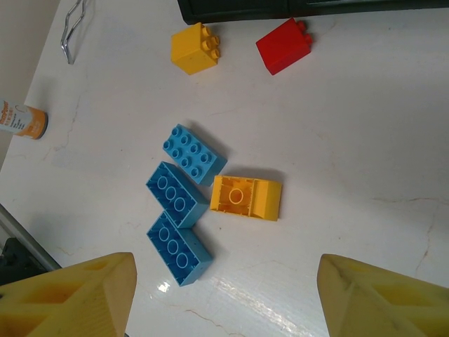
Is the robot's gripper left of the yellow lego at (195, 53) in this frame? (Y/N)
N
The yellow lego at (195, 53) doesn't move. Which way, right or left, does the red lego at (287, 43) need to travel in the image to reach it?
left
